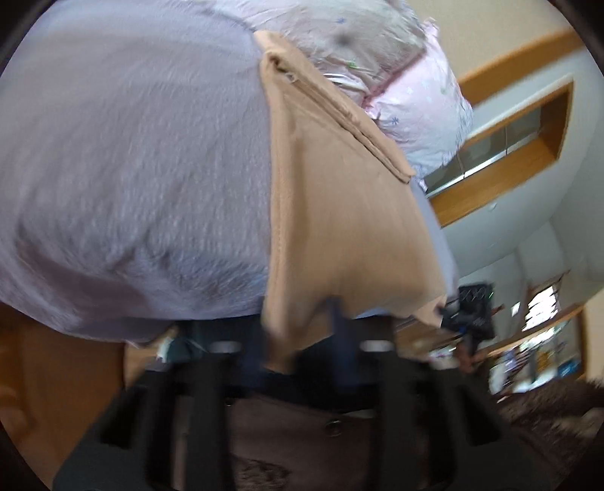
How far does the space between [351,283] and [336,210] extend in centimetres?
4.9

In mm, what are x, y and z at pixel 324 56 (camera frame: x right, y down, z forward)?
(46, -376, 344)

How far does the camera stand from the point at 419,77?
455 mm

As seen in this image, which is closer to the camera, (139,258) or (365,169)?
(139,258)

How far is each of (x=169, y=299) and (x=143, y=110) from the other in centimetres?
8.5

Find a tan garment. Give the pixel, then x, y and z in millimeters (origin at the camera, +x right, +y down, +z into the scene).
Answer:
(339,212), at (26, -23, 154)

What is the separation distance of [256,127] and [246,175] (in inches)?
1.84

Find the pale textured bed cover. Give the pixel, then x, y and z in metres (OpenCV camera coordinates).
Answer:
[132, 170], at (-0.061, -0.027, 0.064)

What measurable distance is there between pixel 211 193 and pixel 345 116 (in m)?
0.302

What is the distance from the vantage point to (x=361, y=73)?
1.329 feet

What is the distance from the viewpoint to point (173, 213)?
2.84 inches

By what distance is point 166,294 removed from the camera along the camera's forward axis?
0.256 ft

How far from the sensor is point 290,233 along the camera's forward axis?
0.344ft

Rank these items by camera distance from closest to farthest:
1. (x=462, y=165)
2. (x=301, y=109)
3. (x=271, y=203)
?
(x=271, y=203) < (x=301, y=109) < (x=462, y=165)

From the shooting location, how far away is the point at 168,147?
0.254 feet

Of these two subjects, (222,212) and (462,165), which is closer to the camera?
(222,212)

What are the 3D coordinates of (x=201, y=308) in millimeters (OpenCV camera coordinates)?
(-43, 27, 92)

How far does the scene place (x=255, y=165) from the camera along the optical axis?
4.31 inches

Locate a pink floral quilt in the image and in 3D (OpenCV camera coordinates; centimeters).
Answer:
(415, 102), at (31.8, -40.0, 49.8)

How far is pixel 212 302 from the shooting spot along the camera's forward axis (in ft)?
0.299
